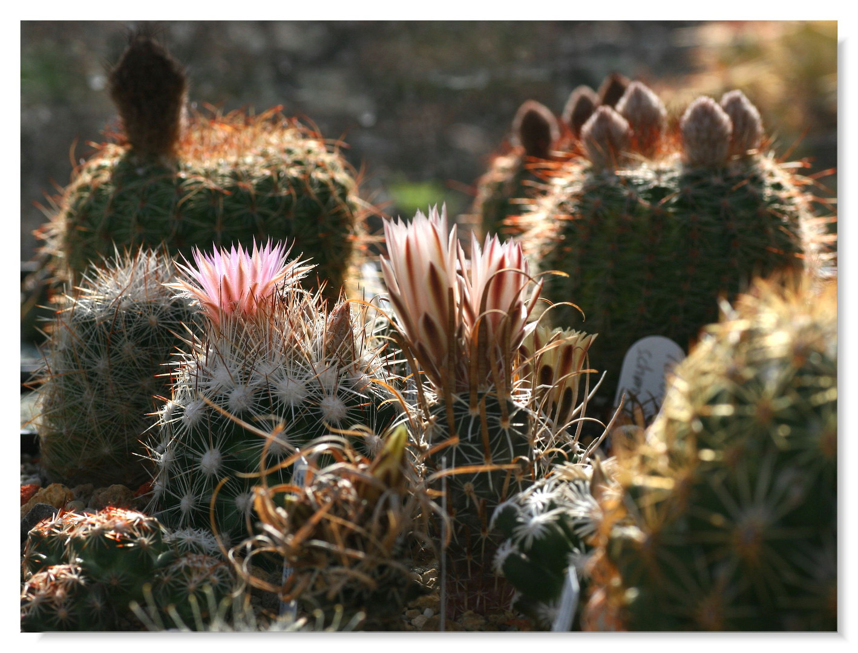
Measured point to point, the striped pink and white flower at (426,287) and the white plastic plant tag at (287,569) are 71 mm apart.
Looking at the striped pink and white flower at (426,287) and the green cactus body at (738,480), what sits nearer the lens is the green cactus body.
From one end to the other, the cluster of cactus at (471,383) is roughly 91 mm.
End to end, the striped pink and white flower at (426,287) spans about 40 mm.
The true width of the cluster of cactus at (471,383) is 39 mm.
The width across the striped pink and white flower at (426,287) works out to 16 mm.
